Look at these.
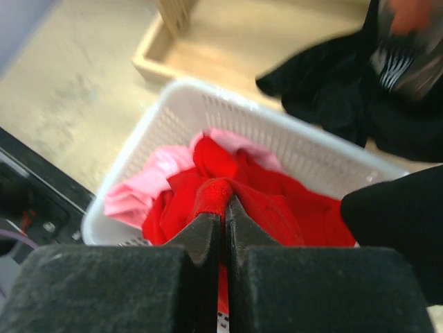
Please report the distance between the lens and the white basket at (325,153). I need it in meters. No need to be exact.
0.34 metres.
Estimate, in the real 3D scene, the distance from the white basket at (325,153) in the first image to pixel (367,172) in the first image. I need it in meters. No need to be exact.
Best guess: 0.05 metres.
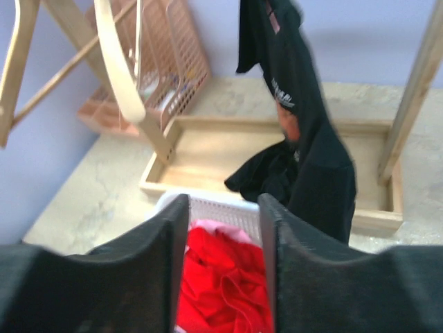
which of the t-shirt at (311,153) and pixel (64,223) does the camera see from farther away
The farther one is pixel (64,223).
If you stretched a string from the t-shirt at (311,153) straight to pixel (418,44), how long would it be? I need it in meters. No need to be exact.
About 0.59 metres.
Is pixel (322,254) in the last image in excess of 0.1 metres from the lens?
no
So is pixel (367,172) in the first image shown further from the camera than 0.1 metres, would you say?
yes
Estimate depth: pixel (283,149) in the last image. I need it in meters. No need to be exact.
It's roughly 0.64 metres from the lens.
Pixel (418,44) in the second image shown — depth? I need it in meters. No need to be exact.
Estimated at 0.60 metres.
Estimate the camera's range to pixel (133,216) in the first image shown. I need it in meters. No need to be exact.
I'd say 0.37 metres.
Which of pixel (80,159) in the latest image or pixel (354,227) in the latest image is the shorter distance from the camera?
Pixel (354,227) in the latest image is closest.
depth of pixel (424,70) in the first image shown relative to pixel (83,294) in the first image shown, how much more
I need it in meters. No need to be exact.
by 0.24 metres
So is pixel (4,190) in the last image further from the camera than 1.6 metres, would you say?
no
